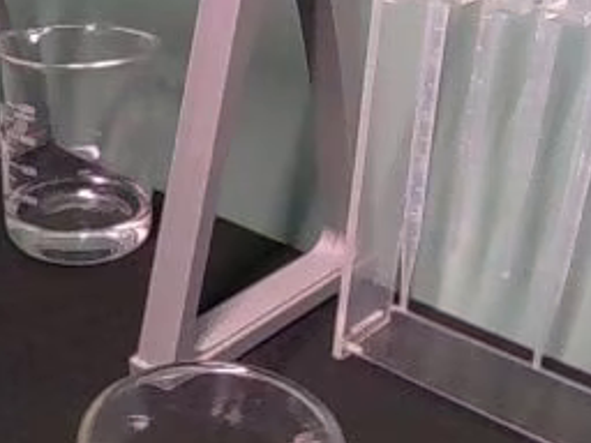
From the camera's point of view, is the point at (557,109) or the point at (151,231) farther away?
point at (151,231)
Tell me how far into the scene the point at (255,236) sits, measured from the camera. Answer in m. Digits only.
0.550
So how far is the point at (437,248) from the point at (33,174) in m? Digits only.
0.214
